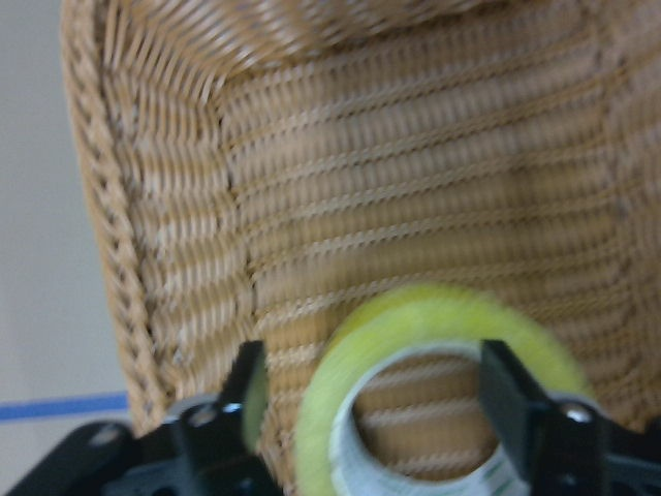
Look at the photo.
Q1. The tape at <413, 320> — how far ahead of the fingertips along the approach axis? In cm, please. No need to be exact. Answer in JSON.
A1. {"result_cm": 1}

Q2. Tell me the up/down offset of the tape at <413, 320> relative to the end effector's line of sight in the wrist image. In cm, please. No need to be exact. Answer in JSON. Positive means down.
A2. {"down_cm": -1}

Q3. Left or right: which way must the jaws travel to line up with the tape at <413, 320>? Answer in JSON.
A3. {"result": "right"}

